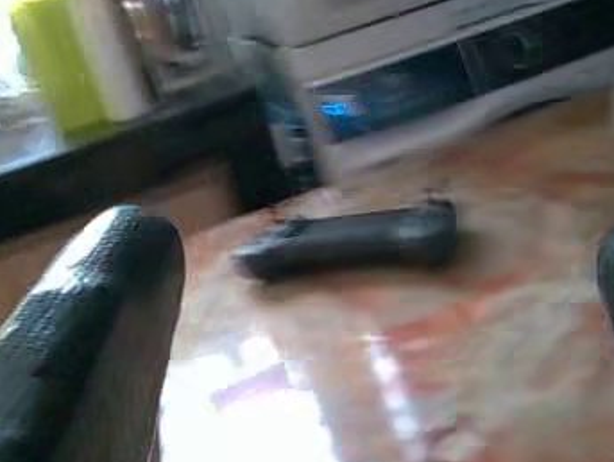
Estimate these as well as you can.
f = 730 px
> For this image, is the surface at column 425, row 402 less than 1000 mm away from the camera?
yep
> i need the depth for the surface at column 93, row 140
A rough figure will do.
1028 mm
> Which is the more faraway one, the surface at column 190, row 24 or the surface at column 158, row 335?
the surface at column 190, row 24
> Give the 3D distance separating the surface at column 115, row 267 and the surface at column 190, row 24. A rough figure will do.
1035 mm
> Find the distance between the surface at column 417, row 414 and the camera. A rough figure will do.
437 mm
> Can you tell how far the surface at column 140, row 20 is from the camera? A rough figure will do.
1071 mm
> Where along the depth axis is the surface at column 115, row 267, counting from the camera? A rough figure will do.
86 mm
